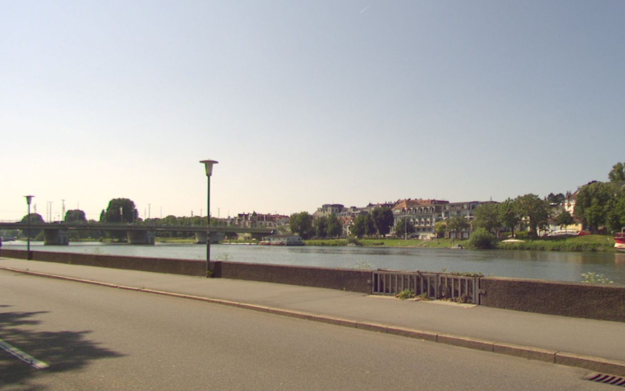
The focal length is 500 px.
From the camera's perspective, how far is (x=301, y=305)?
1061cm

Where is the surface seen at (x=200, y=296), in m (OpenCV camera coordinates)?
(-2.76, 2.47, 12.82)

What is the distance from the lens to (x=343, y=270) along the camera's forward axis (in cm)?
1289

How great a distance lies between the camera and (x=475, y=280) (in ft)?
33.2

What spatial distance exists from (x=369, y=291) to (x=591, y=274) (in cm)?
507

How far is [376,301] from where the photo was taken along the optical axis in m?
10.9

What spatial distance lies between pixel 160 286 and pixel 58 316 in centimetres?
572

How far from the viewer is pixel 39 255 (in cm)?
3215

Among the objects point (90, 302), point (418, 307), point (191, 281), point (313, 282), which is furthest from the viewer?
point (191, 281)

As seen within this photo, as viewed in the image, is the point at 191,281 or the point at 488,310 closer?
the point at 488,310

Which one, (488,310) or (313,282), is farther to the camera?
(313,282)

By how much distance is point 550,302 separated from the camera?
880 cm

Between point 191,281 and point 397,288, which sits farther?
point 191,281

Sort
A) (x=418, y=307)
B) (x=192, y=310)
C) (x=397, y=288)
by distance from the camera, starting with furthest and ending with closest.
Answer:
(x=397, y=288)
(x=192, y=310)
(x=418, y=307)

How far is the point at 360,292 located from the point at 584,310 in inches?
215

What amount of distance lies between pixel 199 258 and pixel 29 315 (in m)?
10.6

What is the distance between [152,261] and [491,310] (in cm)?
1530

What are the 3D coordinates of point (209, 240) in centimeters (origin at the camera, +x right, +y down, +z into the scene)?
(-351, 153, 1774)

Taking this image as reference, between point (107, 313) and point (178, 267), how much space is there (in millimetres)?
8891

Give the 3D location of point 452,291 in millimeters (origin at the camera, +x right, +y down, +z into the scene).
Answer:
(3071, 2047, 10616)

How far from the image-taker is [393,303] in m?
10.7

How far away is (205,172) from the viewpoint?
1785cm

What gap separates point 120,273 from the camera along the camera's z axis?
21292 millimetres
